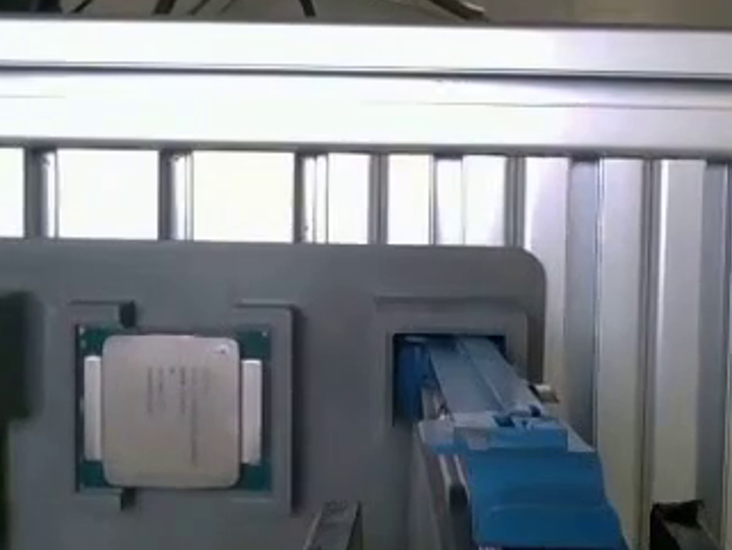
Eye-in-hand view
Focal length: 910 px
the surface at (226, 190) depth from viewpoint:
0.273 m
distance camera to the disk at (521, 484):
0.131 m
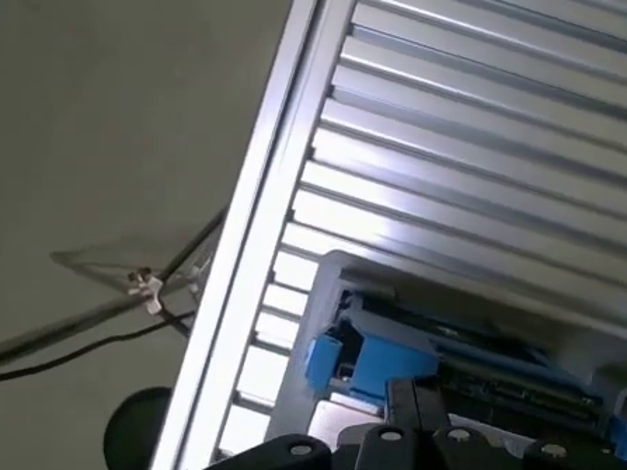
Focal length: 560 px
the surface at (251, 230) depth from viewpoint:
0.355 m
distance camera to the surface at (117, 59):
1.237 m
